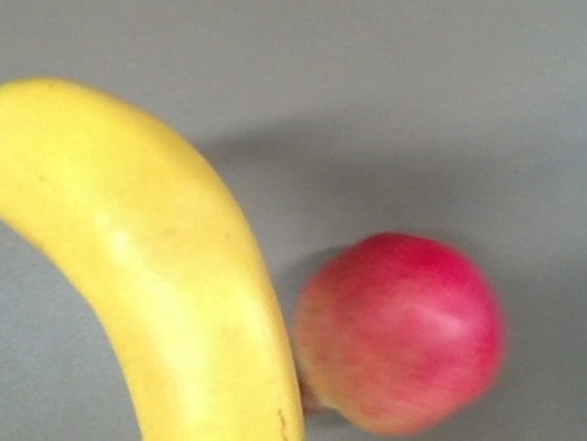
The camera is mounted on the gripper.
What distance separates the point at <421, 387> from the banana near <189, 317> (cm)?
=> 12.6 cm
What distance separates the point at <540, 70> from the point at <271, 114> (cm)?
=> 12.0 cm
What distance separates the point at <211, 227> from the point at <113, 366> (cm)?
=> 19.2 cm
What distance separates the point at <295, 247> from the point at <142, 390> (cm)?
=> 17.3 cm
Please tell me the depth of the point at <271, 114> as seen from the camera. I need it in cm.
=> 29.9 cm
Distance of the banana near <189, 317> from the lens (cm)?
=> 12.3 cm
